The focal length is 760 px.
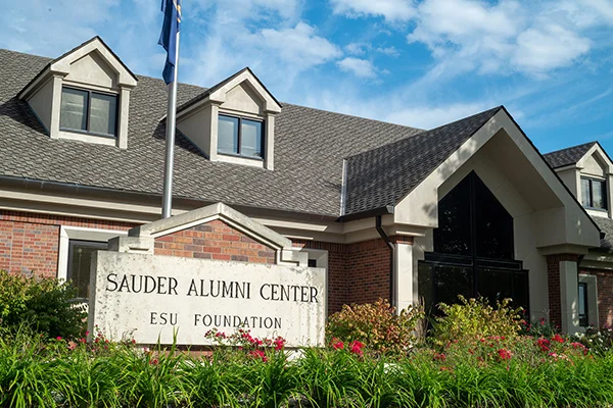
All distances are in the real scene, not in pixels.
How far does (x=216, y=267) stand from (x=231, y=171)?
8799mm

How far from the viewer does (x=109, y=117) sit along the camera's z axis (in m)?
17.8

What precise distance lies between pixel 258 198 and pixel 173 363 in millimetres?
10613

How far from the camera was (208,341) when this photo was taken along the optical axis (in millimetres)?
9992

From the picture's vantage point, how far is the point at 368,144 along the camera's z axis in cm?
2395

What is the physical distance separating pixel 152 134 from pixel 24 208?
16.1 feet

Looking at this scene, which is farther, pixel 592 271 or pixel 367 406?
pixel 592 271

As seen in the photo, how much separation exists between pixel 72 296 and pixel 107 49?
7.26m

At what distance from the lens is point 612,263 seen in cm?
2314

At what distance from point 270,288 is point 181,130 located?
10535 mm

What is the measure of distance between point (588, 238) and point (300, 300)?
38.7ft

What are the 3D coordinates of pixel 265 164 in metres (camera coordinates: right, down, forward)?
(-1.08, -1.02, 19.77)

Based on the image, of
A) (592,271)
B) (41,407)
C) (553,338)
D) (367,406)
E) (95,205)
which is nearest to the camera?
(41,407)

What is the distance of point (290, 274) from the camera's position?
35.2 ft

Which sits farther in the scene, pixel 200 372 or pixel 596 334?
pixel 596 334

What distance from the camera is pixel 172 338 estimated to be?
9836 mm

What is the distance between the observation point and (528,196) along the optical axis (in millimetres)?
19984

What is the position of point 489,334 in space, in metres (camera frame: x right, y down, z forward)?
(3.77, 2.68, 15.62)

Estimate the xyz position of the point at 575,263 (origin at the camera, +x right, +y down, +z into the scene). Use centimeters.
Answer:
(718, 159, 2025)

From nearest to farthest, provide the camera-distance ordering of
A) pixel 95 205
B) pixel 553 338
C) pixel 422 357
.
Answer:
pixel 422 357, pixel 553 338, pixel 95 205

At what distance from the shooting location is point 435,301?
1806 cm

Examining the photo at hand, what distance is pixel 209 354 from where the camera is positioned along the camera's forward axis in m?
10.1
